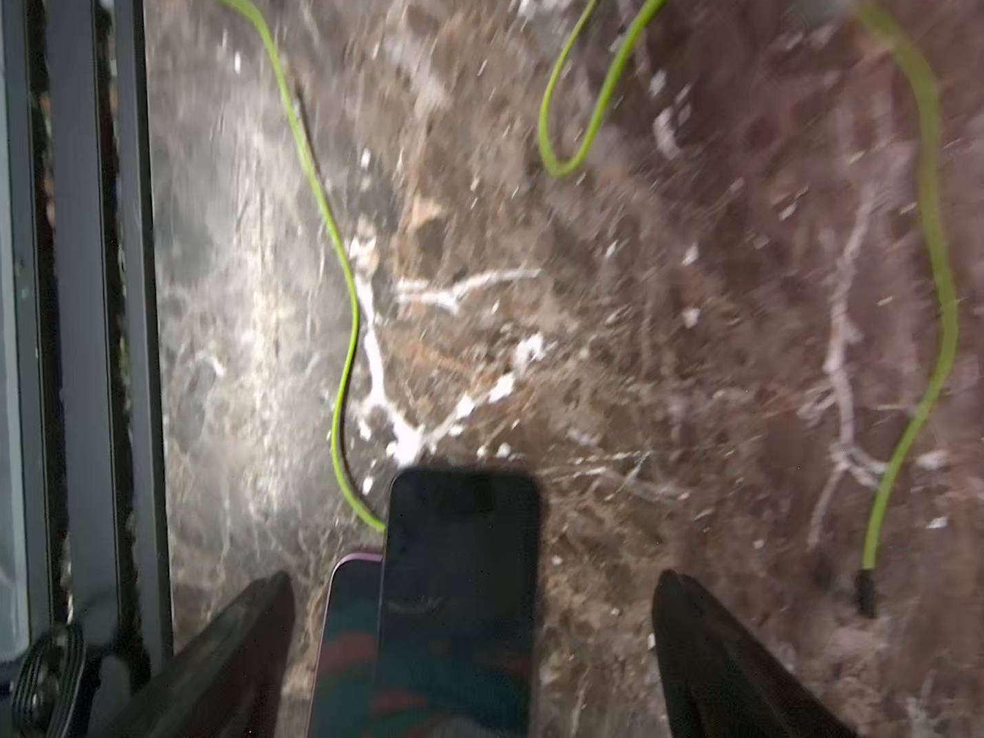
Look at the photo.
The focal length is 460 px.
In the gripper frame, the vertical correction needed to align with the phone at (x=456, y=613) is 11.7 centimeters down.
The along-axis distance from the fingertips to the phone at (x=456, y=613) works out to 7.8 centimeters.
